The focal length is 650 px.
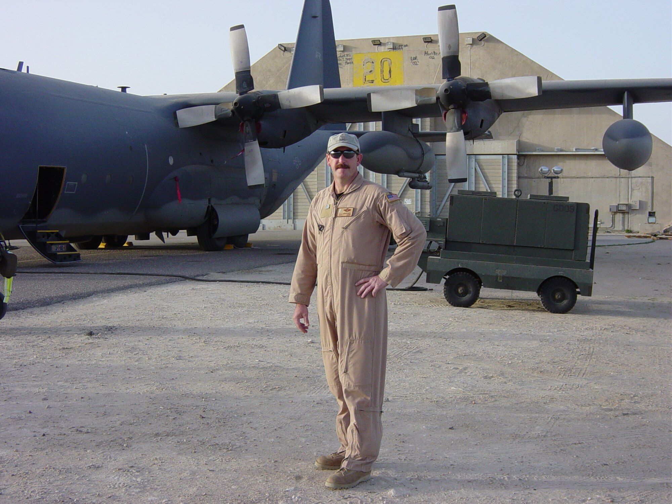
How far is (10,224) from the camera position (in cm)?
1201

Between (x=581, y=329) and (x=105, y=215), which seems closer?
(x=581, y=329)

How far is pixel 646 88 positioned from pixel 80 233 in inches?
484

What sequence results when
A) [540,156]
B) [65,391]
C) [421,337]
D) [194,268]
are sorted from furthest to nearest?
1. [540,156]
2. [194,268]
3. [421,337]
4. [65,391]

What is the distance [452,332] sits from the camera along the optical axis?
22.3ft

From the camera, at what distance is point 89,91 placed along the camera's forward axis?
535 inches

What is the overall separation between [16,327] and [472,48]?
103 feet

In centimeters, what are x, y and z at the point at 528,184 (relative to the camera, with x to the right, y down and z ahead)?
(966, -337, 3272)

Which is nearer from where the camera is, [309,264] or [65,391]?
[309,264]

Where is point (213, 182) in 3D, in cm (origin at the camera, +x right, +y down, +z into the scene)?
(-306, -173, 1633)

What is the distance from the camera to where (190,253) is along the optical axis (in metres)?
16.8

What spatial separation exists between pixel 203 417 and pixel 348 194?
174 cm

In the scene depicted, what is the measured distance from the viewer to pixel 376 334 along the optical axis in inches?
128

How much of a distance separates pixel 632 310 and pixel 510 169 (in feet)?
82.6

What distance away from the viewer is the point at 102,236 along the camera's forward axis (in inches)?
704

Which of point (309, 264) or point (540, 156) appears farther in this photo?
point (540, 156)

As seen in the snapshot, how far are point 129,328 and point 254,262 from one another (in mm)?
7039

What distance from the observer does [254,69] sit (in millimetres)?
37938

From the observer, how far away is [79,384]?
478 centimetres

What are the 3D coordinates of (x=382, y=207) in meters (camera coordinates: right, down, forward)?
(0.24, -0.23, 3.32)

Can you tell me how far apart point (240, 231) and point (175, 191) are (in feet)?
8.53

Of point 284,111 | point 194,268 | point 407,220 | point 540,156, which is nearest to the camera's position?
point 407,220

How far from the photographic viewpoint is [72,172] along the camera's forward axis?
40.7 feet
